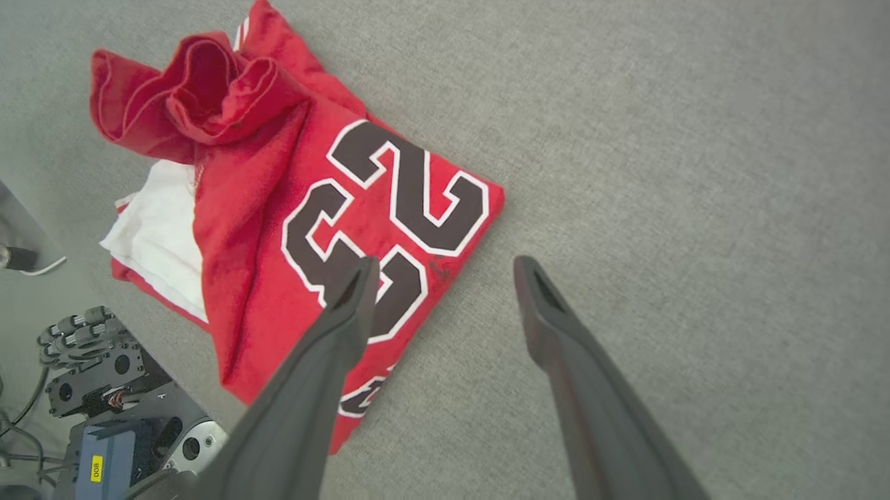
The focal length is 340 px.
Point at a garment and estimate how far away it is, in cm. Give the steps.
Position in the image: (322, 193)
Opposite edges: (92, 72), (416, 330)
Apparent size = √((416 - 92)² + (330 - 72)²) = 414 px
True size ≈ 19.8 cm
Distance = focal length · true size / apparent size = 340 · 19.8 / 414 = 16.3 cm
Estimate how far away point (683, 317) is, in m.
0.164
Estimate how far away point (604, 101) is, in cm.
18.6
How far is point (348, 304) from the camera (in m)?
0.087
